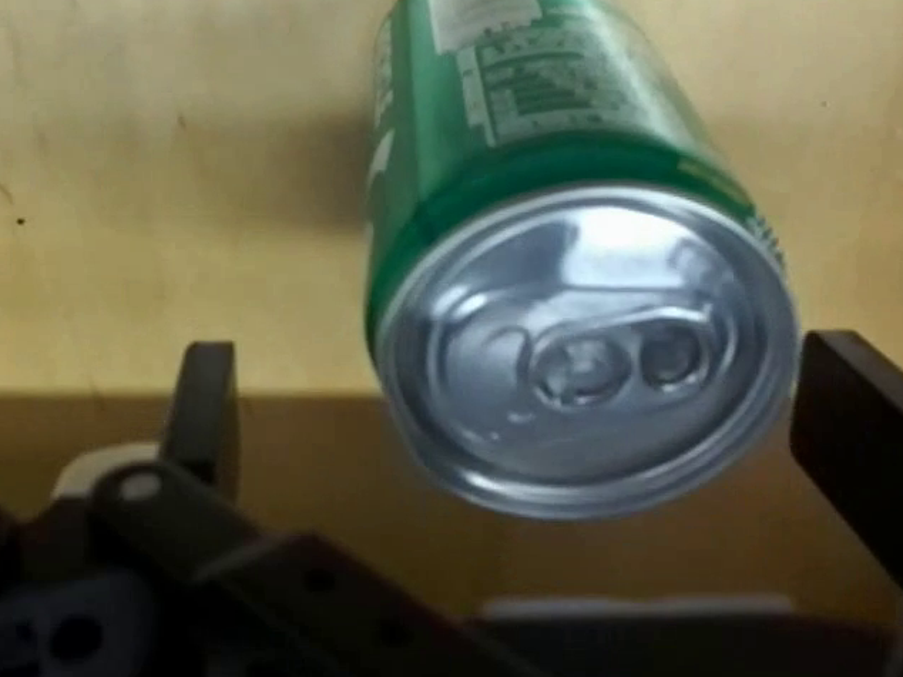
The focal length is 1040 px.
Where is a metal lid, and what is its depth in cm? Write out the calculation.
Pixel: (587, 338)
Edges: (395, 416), (785, 285)
Size in pixels = sqrt((785 - 395)^2 + (416 - 285)^2) = 411 px
Real size: about 5.2 cm
Distance from the camera = focal length * real size / size in pixels = 1040 * 5.2 / 411 = 13.2 cm
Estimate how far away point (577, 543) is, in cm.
29.4
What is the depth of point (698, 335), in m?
0.132
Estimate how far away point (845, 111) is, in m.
0.223
